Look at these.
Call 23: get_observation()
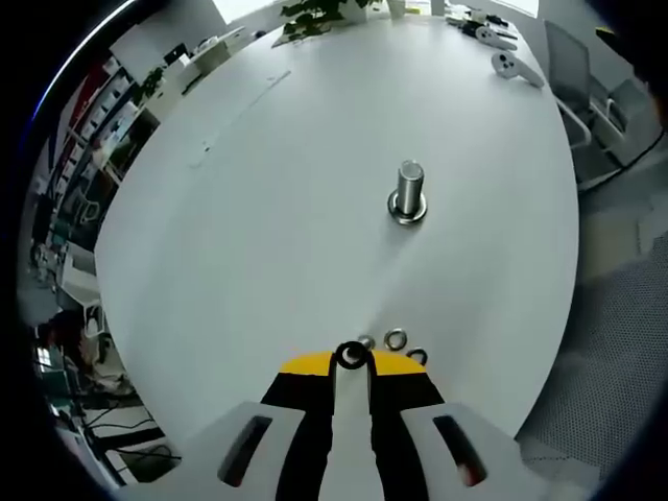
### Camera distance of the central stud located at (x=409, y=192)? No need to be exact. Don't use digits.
Fifteen centimetres

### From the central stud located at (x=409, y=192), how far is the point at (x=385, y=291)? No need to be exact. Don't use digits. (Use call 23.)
Eight centimetres

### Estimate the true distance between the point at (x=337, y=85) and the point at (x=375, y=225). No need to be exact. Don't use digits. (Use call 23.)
Twenty-seven centimetres

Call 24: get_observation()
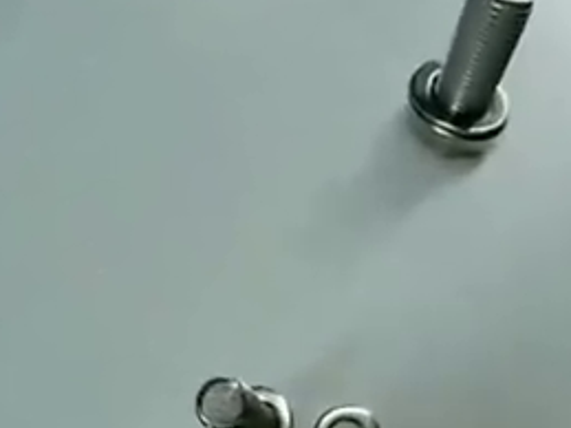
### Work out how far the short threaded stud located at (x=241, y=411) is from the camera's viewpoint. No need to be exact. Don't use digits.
Seven centimetres

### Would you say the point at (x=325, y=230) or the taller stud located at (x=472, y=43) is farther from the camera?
The point at (x=325, y=230)

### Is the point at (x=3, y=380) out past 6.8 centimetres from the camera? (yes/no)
Yes

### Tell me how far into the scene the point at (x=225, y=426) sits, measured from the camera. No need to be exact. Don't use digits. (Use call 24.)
Seven centimetres

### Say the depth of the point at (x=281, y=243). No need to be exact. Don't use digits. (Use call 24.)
Fourteen centimetres

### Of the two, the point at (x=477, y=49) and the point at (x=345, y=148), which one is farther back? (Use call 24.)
The point at (x=345, y=148)

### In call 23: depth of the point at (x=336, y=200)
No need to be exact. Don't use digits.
Twenty-two centimetres

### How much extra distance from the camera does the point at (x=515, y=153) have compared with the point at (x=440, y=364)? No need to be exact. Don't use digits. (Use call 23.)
Four centimetres

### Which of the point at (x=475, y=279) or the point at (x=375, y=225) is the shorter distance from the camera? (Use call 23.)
The point at (x=475, y=279)

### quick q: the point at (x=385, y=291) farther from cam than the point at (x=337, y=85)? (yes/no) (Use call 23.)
No

